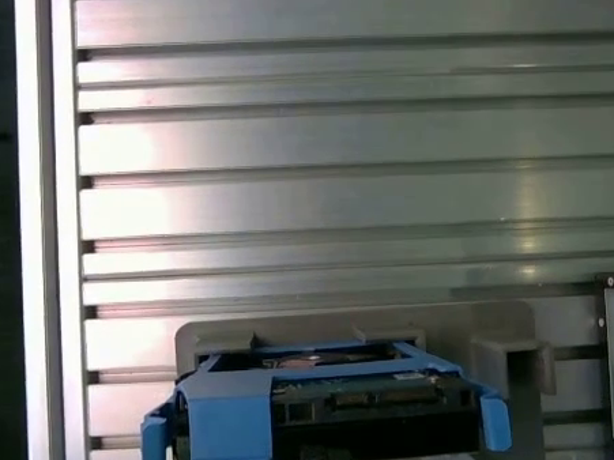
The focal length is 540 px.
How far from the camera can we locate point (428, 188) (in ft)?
1.106

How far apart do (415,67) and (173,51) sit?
15.1 centimetres

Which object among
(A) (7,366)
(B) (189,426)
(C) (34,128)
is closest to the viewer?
(B) (189,426)

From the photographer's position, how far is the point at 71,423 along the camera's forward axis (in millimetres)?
315

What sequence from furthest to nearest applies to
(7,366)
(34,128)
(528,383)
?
(7,366) > (34,128) > (528,383)

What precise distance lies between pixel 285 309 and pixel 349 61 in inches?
6.25

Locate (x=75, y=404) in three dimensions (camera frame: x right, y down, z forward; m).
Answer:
(-0.140, 0.106, 0.316)

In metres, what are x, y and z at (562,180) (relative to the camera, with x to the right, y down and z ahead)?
(0.161, -0.031, 0.342)

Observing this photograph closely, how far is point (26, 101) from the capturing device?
1.078ft

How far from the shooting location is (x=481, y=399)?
0.169m

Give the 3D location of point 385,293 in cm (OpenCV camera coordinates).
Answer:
(4.8, 3.9, 33.1)

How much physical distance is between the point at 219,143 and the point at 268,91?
4.4 centimetres

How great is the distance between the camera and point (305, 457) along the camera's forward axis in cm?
15.2

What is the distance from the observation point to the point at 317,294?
32.9 cm

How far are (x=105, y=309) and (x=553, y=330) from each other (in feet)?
0.910

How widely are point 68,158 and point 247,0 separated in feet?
0.484

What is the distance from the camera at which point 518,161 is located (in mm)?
342

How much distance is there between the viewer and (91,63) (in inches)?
13.16

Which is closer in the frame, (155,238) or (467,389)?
(467,389)

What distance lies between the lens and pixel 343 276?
0.330m

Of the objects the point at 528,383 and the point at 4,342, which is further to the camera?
the point at 4,342

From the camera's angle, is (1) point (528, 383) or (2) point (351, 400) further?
(1) point (528, 383)

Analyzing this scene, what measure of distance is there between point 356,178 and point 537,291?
133mm
